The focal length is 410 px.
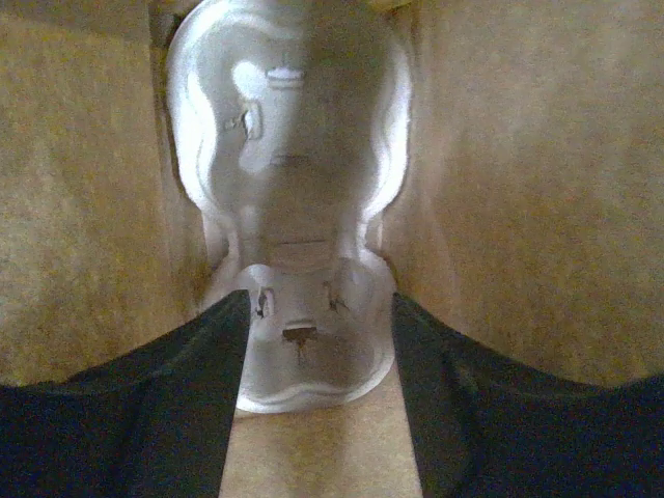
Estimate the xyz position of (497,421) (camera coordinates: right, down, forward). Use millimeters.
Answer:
(26, 25, 60)

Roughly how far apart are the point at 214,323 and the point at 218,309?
0.013 meters

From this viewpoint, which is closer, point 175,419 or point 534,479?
point 534,479

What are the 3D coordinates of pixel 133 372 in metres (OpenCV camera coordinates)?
(-0.036, 0.022, 0.075)

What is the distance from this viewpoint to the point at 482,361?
0.084 m

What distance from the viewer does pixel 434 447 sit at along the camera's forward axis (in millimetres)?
93

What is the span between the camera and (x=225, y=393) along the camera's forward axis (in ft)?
0.379

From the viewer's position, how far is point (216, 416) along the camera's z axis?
10.7cm

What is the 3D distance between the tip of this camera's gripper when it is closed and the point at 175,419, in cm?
7.8

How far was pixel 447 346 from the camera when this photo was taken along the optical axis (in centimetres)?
9.2

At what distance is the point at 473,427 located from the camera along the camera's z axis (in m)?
0.069

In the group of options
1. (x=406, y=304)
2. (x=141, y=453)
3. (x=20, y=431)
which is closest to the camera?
(x=20, y=431)

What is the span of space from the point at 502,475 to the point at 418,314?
0.056m

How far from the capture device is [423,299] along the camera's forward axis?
7.81 inches

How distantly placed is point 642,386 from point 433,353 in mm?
58

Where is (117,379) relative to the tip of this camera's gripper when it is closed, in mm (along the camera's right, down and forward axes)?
(-35, 4, -79)

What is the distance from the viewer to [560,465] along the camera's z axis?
50 mm

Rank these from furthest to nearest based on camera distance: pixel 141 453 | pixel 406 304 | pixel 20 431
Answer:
pixel 406 304 > pixel 141 453 > pixel 20 431

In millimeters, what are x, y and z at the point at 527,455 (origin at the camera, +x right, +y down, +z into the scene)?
(29, 29, 57)

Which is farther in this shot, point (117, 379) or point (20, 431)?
point (117, 379)

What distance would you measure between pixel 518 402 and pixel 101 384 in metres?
0.061

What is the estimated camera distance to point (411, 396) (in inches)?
4.56

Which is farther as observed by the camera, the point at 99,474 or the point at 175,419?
the point at 175,419

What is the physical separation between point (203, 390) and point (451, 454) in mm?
56

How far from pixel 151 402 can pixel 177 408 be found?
0.013 m

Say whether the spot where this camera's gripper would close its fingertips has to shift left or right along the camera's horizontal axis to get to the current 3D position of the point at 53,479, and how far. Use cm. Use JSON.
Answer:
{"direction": "left", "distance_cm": 3.1}
